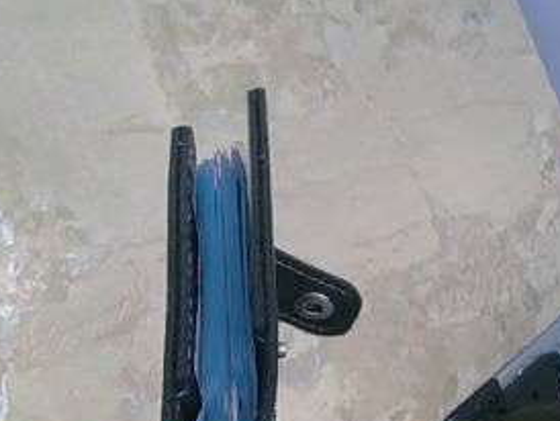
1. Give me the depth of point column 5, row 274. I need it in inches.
13.8 in.
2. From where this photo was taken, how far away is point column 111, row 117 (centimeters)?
41.2 cm.
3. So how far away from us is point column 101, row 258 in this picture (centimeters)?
38.2 cm.
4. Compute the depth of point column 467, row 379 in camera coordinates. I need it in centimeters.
52.7 cm.
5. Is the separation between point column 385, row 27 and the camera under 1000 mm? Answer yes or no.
Yes.
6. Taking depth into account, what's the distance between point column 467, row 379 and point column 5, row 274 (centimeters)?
31.6 cm.
